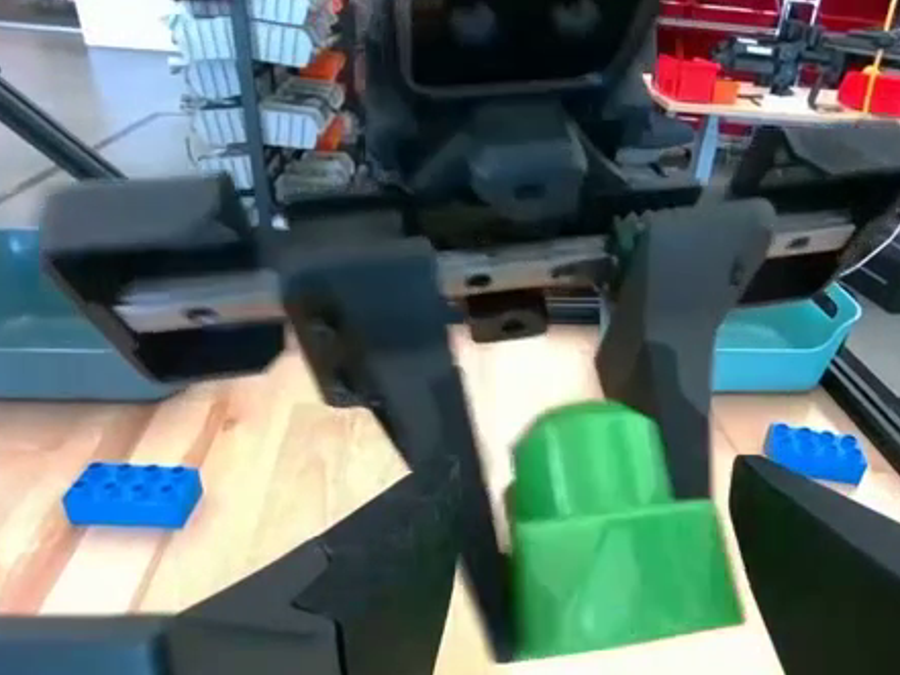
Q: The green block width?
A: Approximately 2.9 cm
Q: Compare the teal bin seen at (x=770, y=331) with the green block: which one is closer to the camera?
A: The green block
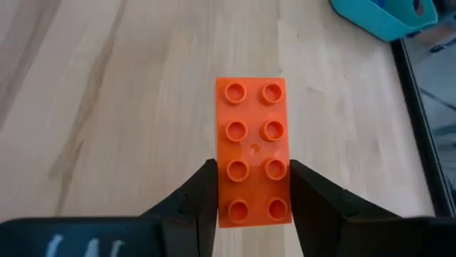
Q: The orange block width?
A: Approximately 3.0 cm
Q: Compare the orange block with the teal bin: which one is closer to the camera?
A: The orange block
